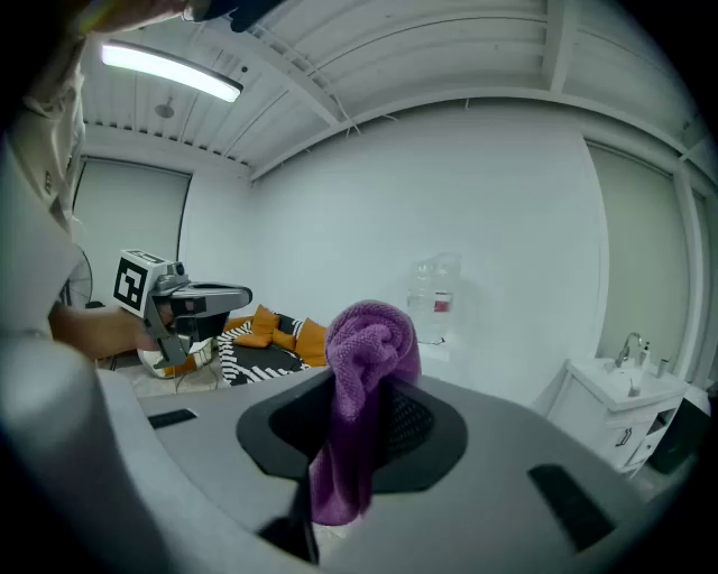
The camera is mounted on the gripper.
Give me the range from the camera to the surface at (307,223).
Answer: 1.76 m
depth from camera for the surface at (359,223)
Answer: 1.45 m
Camera-wise, the surface at (316,133) or the surface at (463,332), which is closer?
Answer: the surface at (463,332)
Distance of the surface at (274,173) from the lens?
Answer: 2.15 m
Tell me the distance from the viewpoint to the surface at (283,325).
Answer: 1.87 m
How far away from the viewer does the surface at (242,188) sit?
Answer: 2.19 m
If you measured straight from the surface at (242,188) to the surface at (283,325) with a ruler, what would you get?
Answer: 2.27 m
